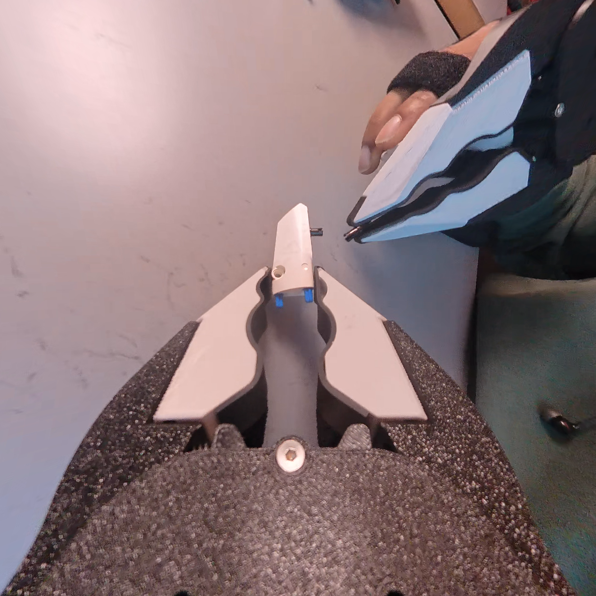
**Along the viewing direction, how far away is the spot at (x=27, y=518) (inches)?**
Roughly 3.7 inches.

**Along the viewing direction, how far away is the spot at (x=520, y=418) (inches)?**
Roughly 8.1 inches.

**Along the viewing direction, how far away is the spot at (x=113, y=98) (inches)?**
Roughly 5.3 inches.

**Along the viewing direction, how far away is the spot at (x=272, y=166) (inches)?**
Roughly 7.1 inches.

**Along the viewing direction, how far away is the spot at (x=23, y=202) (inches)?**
Roughly 4.3 inches.

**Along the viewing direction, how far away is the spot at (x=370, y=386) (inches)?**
Roughly 2.8 inches.

